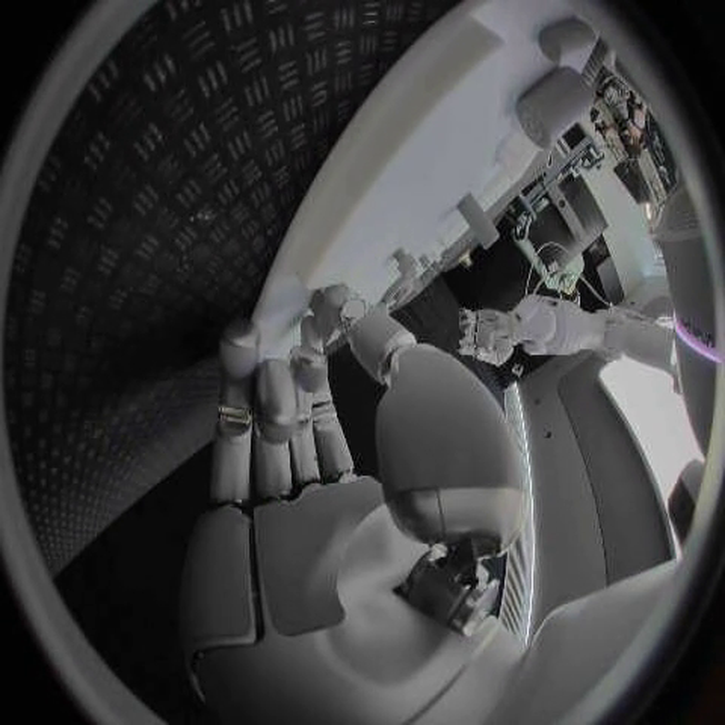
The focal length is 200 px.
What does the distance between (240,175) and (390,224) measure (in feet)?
0.22

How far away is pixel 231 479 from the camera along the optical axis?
74mm

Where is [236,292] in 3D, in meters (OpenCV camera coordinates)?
(-0.055, -0.025, 0.081)

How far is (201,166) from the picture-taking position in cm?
3.3

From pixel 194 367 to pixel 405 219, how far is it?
13.3cm

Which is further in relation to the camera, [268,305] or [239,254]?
[268,305]

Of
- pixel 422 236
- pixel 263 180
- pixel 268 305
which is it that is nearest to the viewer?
pixel 263 180

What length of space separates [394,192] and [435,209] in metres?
0.06

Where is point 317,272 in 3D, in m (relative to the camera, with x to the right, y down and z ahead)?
(-0.016, -0.029, 0.080)

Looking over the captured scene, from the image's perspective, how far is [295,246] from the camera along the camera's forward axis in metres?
0.08

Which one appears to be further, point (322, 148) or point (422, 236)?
point (422, 236)

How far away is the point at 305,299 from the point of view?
0.412 feet

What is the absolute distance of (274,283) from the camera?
89 millimetres

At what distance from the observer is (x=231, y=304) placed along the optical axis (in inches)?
3.32

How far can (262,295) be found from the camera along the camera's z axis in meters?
0.10

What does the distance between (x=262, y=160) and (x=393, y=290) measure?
10.04 inches

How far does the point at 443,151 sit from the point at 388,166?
0.03 metres

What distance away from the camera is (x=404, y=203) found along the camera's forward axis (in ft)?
0.26

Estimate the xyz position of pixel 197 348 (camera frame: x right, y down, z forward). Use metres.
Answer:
(-0.080, -0.005, 0.083)

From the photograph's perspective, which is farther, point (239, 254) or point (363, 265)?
point (363, 265)

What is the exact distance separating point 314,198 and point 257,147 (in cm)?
2.9

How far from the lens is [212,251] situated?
56 mm

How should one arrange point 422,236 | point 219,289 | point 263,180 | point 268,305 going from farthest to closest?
point 422,236 > point 268,305 > point 219,289 > point 263,180
